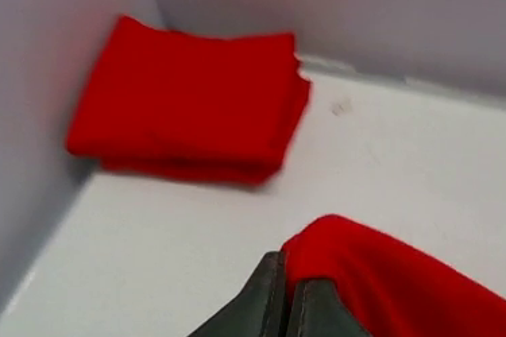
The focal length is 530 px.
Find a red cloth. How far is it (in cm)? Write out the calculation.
Position in the image: (178, 107)
Endpoints: (84, 91), (301, 113)
Size in the image = √((301 - 84)² + (113 - 91)²) = 218 px
Actual size ≈ 26.7 cm
Distance = focal length · actual size / size in the image = 530 · 26.7 / 218 = 64.9 cm
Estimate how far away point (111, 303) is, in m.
0.57
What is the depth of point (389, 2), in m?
0.65
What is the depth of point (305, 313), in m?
0.10
